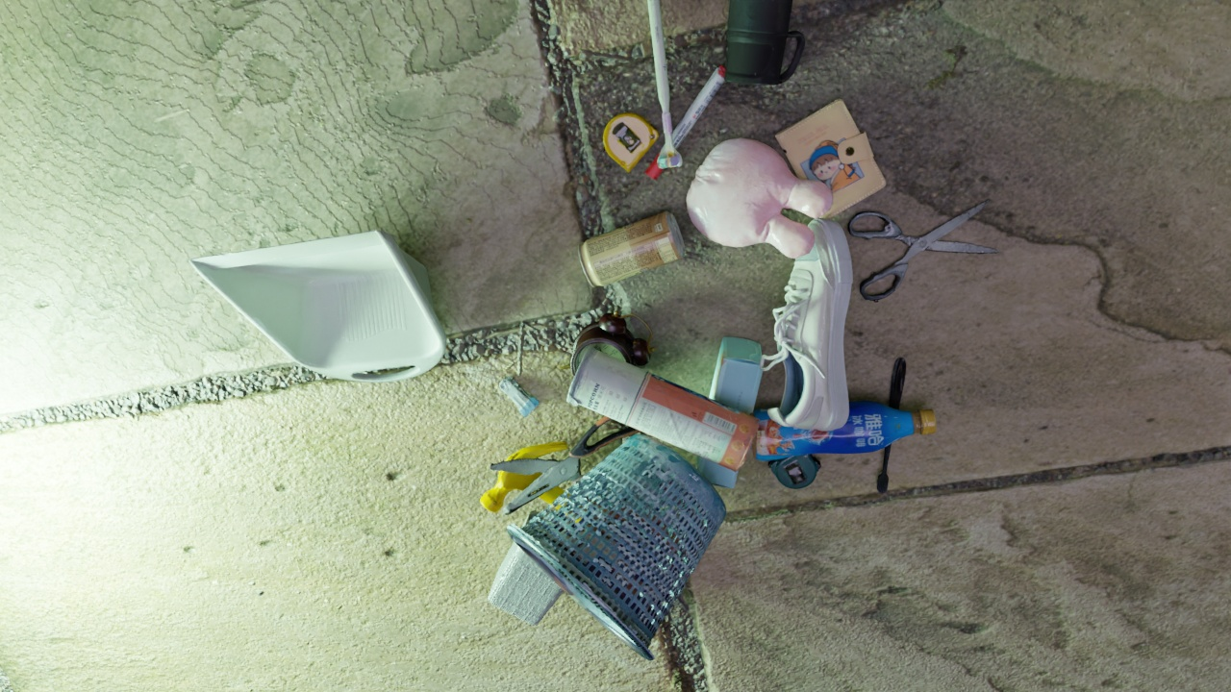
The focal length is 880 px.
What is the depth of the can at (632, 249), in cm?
103.4
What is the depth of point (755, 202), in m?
0.958
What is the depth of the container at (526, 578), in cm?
119.6
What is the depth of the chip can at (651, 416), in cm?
102.2
